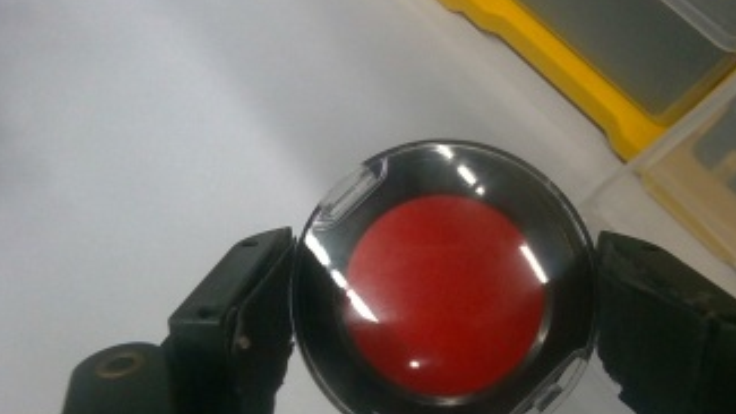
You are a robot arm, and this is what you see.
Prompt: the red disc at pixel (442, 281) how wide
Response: Approx. 34mm

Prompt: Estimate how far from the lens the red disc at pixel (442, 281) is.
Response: Approx. 82mm

